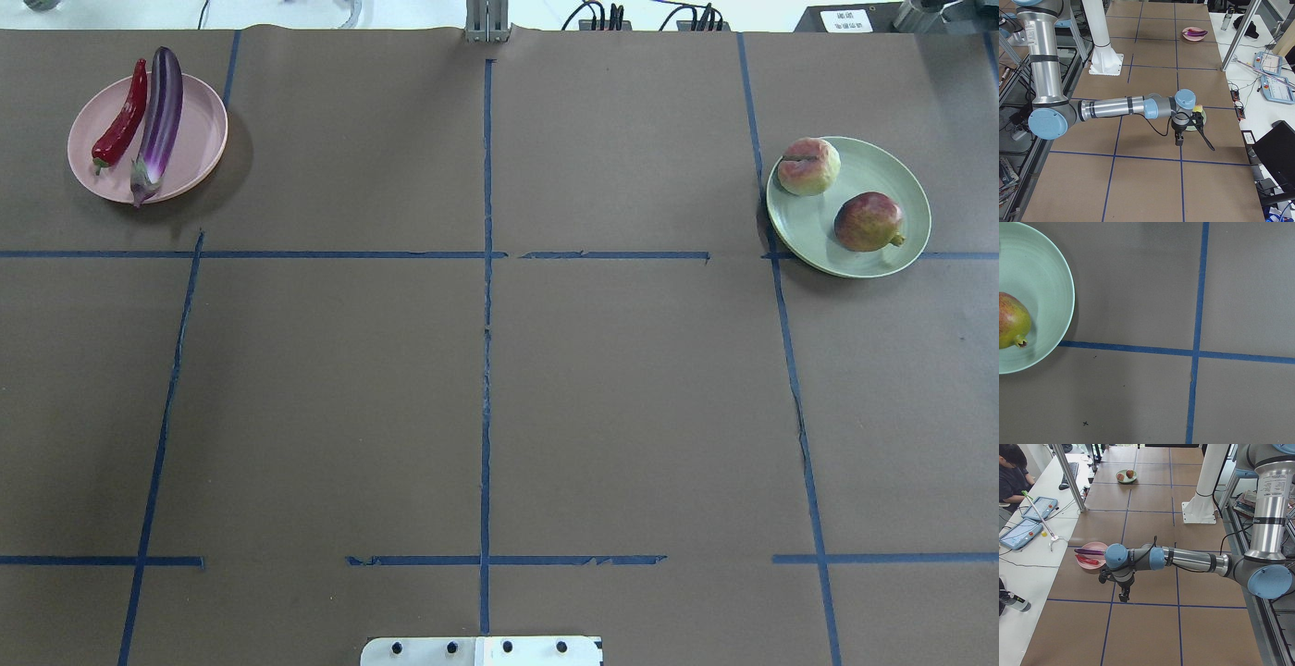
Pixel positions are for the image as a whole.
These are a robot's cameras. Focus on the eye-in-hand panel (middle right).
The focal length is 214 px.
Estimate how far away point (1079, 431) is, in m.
0.340
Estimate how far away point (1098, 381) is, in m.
0.341
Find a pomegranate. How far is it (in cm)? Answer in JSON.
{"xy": [1010, 322], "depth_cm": 28.2}
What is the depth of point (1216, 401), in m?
0.342
